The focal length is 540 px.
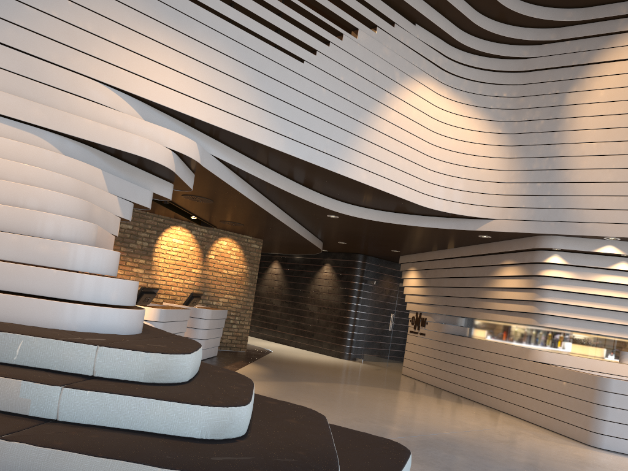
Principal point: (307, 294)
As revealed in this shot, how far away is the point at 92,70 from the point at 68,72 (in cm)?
20

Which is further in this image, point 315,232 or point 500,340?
point 315,232

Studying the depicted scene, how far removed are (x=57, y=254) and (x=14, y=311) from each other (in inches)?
17.8

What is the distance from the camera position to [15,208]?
3496mm

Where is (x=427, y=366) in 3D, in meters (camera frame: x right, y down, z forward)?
(2.46, 1.49, 11.15)

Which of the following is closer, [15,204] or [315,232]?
[15,204]

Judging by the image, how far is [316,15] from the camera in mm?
6120

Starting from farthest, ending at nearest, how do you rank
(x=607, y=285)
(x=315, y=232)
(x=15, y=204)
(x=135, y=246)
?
(x=315, y=232)
(x=135, y=246)
(x=607, y=285)
(x=15, y=204)

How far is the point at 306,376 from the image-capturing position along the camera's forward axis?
942cm

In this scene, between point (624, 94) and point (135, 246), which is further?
point (135, 246)

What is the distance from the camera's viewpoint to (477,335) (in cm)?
1018

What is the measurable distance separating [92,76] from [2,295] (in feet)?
7.67

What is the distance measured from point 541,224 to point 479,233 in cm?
95

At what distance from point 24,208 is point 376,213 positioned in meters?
5.77

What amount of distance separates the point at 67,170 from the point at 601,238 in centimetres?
650

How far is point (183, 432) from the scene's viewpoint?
256cm

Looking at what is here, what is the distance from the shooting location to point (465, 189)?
7911mm

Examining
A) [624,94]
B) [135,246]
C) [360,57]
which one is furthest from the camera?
[135,246]

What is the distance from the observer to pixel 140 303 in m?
7.75

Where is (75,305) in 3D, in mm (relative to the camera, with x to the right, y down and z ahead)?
(-1364, 69, 3178)

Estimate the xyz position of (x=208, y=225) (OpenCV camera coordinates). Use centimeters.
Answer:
(-202, -140, 1102)

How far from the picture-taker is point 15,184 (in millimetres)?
3667

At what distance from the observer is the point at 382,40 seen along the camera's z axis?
6.90 m
